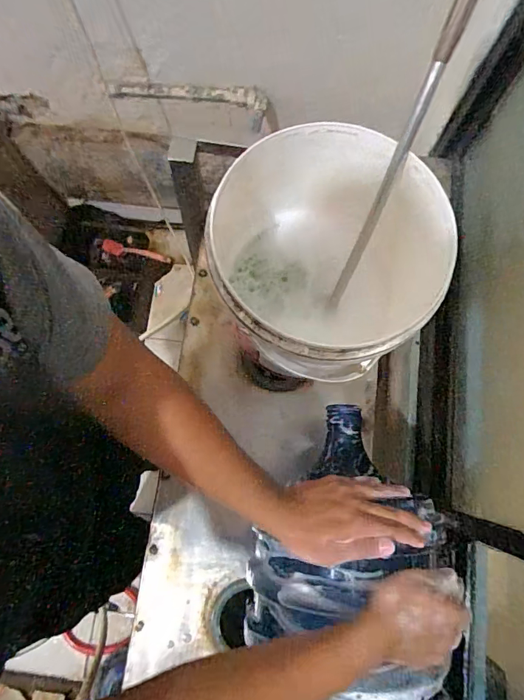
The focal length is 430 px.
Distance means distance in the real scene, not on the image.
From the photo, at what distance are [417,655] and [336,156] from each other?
0.60 metres

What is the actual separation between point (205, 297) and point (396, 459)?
45.9 centimetres

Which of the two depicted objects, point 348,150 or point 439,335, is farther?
point 439,335

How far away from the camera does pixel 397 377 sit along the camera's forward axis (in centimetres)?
80.6

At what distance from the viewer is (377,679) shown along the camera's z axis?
0.45 m

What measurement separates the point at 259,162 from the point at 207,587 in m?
0.66

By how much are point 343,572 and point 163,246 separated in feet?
4.28

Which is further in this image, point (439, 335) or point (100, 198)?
point (100, 198)

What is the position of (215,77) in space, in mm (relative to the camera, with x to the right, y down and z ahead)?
(-103, -603, 957)

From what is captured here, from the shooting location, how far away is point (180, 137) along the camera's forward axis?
3.797ft

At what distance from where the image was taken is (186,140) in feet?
3.82

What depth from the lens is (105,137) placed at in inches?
46.34

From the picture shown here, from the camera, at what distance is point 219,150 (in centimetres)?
66.8

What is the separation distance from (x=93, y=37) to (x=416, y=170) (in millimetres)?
781

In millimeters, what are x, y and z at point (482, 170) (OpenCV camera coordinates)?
(392, -319, 768)

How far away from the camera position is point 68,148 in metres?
1.23

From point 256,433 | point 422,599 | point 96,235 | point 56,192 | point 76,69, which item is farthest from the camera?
point 96,235

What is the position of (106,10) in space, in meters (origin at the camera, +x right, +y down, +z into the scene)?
(-0.305, -0.662, 0.846)

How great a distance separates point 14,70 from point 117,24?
340 mm

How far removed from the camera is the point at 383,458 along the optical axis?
0.79m

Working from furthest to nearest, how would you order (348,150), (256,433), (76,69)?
1. (76,69)
2. (256,433)
3. (348,150)

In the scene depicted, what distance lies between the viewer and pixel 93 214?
1528 mm

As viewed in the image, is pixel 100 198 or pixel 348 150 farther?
pixel 100 198
